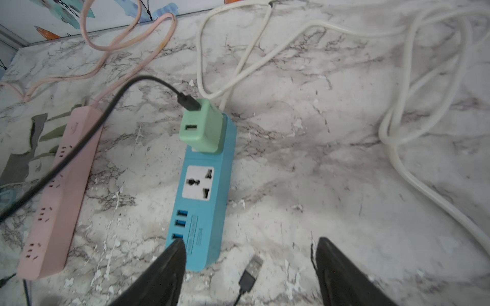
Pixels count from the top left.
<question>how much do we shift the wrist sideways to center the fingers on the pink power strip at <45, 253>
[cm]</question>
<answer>Left: 25.4 centimetres</answer>
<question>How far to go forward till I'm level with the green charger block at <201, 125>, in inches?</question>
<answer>Roughly 3.3 inches</answer>
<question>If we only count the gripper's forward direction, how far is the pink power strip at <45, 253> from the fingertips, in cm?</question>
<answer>Roughly 7.5 centimetres</answer>
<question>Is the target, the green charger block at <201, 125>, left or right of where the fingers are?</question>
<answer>Left</answer>
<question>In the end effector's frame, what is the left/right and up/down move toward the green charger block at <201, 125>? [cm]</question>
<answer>Left: 4.1 centimetres / up: 3.9 centimetres</answer>
